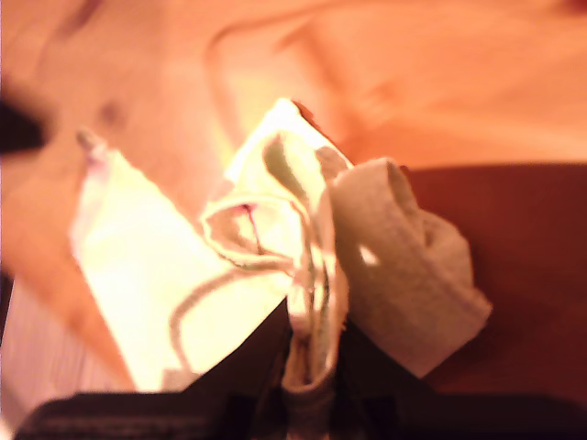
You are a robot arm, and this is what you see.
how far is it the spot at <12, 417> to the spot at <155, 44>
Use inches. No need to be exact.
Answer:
It comes to 12 inches.
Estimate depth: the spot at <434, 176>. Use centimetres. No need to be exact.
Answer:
Looks like 15 centimetres.
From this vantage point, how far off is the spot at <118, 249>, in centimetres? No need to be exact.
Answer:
Maybe 26 centimetres.
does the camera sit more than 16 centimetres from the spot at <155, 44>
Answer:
Yes
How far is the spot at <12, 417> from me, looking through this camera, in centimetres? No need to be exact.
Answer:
The camera is 32 centimetres from the spot at <12, 417>.
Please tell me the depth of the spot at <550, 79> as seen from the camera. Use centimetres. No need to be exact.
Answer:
Somewhere near 13 centimetres.
